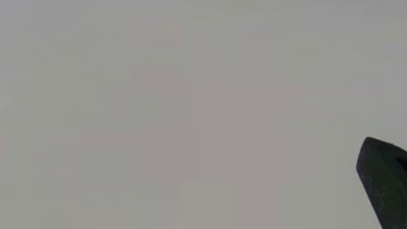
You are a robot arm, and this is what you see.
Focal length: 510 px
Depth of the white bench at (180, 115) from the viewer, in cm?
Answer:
34.0
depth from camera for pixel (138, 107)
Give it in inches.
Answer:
13.8
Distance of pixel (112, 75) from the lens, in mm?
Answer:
377
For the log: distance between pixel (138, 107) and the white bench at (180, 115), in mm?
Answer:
31
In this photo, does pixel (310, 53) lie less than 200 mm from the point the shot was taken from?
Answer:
No.
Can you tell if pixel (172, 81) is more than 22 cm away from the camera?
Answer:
Yes.
